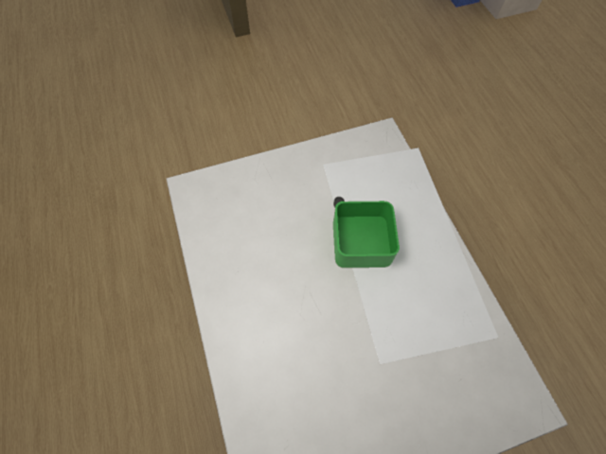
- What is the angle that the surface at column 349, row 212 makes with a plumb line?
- 1 deg
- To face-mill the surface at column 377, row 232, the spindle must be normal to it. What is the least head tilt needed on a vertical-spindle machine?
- 0 deg
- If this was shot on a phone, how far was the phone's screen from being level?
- 27 deg
